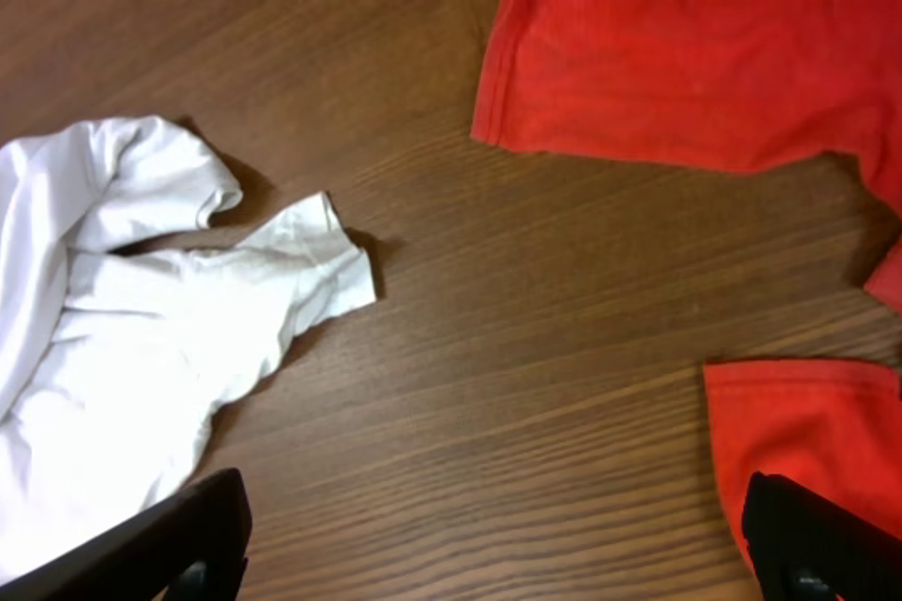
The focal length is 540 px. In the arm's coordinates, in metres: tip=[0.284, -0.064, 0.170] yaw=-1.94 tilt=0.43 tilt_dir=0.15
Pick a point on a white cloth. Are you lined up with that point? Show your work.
White cloth: pixel (129, 341)
Spot straight below the gripper: (591, 349)
Offset right in the image ≈ -0.293 m
Offset up in the image ≈ -0.007 m
Image right, in the arm's axes = (cos(yaw), sin(yaw)) = (cos(-1.94), sin(-1.94)) = (-0.361, -0.933)
Image up, in the arm's axes = (-sin(yaw), cos(yaw)) = (0.933, -0.361)
Move = offset right × image right + offset up × image up = -0.293 × (-0.361, -0.933) + (-0.007) × (0.933, -0.361) = (0.099, 0.276) m
Target = tip + move = (0.284, -0.064) + (0.099, 0.276) = (0.383, 0.212) m
Distance to move = √(0.099² + 0.276²) = 0.293 m
Lined up (within 0.02 m)? 0.293 ≥ 0.02, so no
